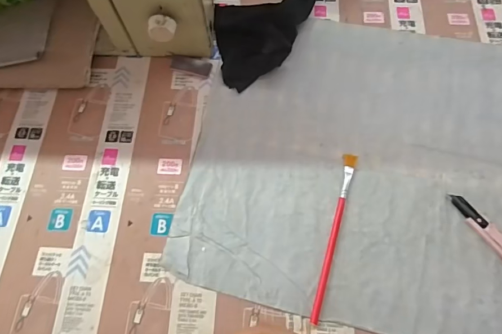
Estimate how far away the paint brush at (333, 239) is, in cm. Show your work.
Edges: (352, 154), (315, 326)
Physical span across the view ≈ 15.7 cm
Span in the image = √((352 − 315)² + (326 − 154)²) = 176 px
Focal length ≈ 380 px
Depth = focal length × physical span / span in the image = 380 × 15.7 / 176 = 33.9 cm
